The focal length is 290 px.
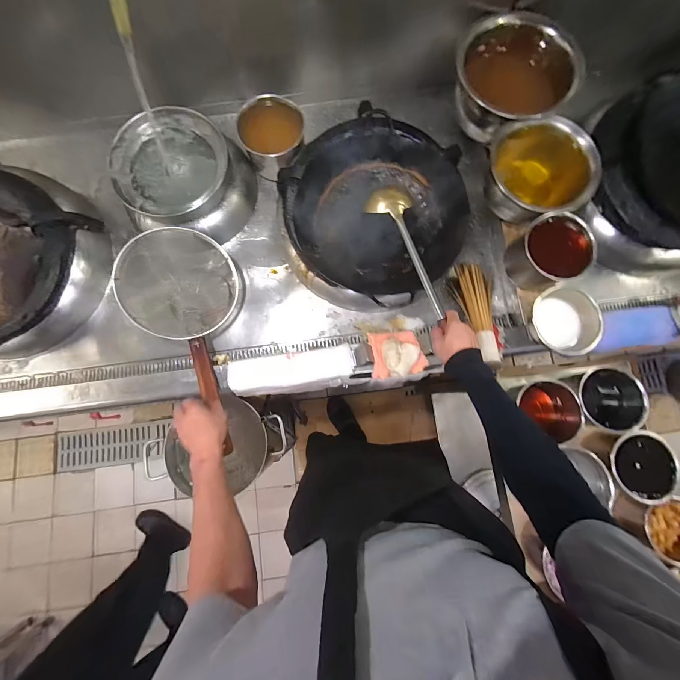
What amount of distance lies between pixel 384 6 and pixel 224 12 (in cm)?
46.8

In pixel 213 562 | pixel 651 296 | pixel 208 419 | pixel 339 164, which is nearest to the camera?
pixel 213 562

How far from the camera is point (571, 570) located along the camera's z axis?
32.5 centimetres

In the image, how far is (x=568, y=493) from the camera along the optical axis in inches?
15.96

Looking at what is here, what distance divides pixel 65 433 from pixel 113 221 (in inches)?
49.80

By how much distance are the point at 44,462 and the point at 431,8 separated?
246.0 cm

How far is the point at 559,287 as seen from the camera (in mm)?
749

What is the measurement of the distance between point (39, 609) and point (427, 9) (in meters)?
2.85

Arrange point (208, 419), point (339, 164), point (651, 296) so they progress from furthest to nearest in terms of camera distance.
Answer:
1. point (651, 296)
2. point (339, 164)
3. point (208, 419)

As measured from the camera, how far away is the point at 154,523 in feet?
4.36

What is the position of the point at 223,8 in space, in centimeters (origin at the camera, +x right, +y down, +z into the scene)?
(-32.5, -92.5, 81.4)

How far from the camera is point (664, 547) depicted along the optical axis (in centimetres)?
65.1

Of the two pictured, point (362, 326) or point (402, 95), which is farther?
point (402, 95)

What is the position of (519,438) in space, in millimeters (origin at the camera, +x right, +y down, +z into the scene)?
(291, 160, 472)

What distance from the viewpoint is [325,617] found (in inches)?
8.55

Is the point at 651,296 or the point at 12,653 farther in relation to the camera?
the point at 12,653

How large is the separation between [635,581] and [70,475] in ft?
6.82

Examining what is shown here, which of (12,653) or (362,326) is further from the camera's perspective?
(12,653)

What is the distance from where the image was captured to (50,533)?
4.622ft

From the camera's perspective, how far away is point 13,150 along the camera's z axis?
0.95 metres

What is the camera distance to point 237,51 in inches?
35.06

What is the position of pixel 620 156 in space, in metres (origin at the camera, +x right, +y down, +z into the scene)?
(0.755, -0.493, 0.784)

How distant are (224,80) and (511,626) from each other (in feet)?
4.49
